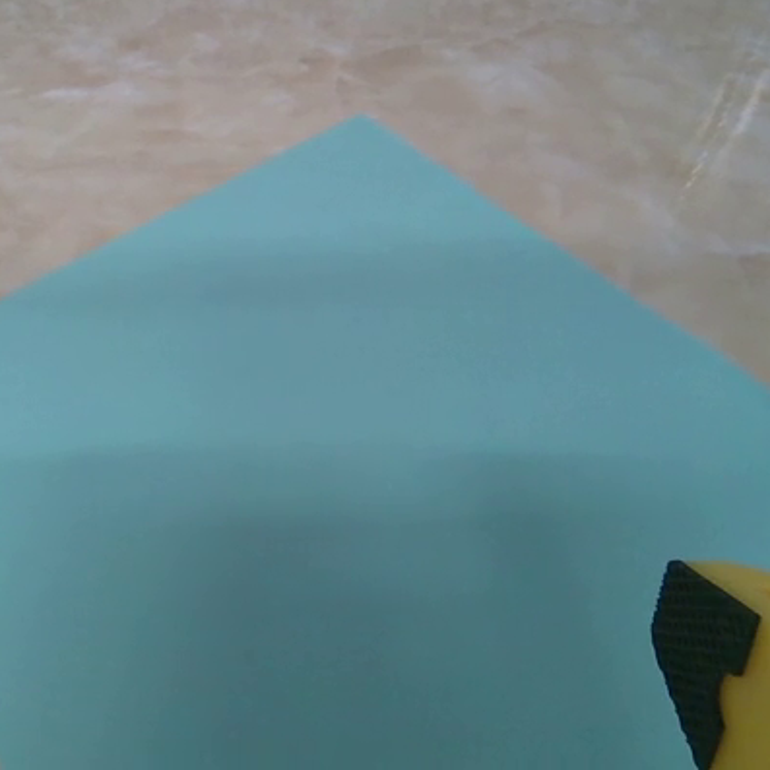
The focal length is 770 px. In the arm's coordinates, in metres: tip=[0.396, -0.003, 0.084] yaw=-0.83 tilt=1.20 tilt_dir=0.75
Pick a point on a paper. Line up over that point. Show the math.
Paper: pixel (320, 478)
Spot straight below the gripper: (303, 751)
Error right in the picture ≈ 0.005 m
Error up in the picture ≈ 0.059 m
Picture right, in the arm's axes = (cos(yaw), sin(yaw)) = (cos(-0.83), sin(-0.83)) = (0.675, -0.738)
Picture up, in the arm's axes = (-sin(yaw), cos(yaw)) = (0.738, 0.675)
Move = error right * picture right + error up * picture up = 0.005 * (0.675, -0.738) + 0.059 * (0.738, 0.675) = (0.047, 0.036) m
New position = tip + move = (0.396, -0.003) + (0.047, 0.036) = (0.443, 0.033) m
Distance to move = sqrt(0.047^2 + 0.036^2) = 0.059 m
Lined up already (within 0.02 m)? 0.059 >= 0.02, so no
